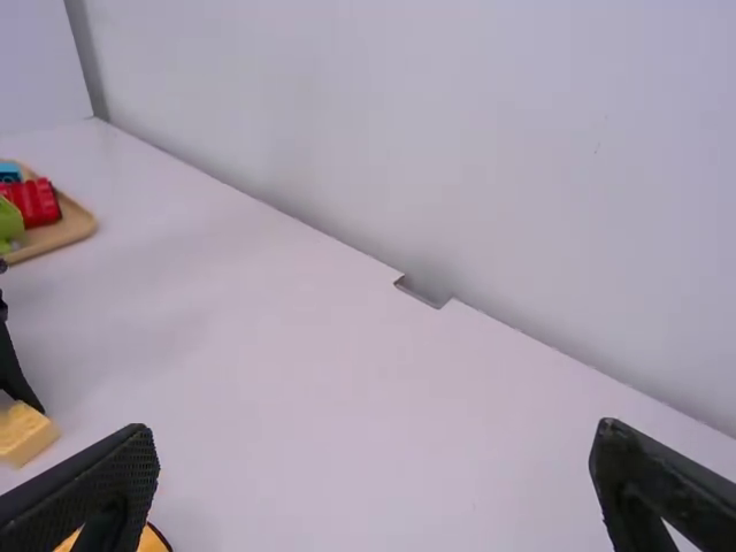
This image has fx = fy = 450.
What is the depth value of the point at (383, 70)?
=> 0.473 meters
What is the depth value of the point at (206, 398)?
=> 0.372 meters
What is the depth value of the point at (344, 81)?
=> 0.508 meters
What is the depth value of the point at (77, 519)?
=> 0.071 meters
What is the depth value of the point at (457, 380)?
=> 0.416 meters
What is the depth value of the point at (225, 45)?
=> 0.598 meters
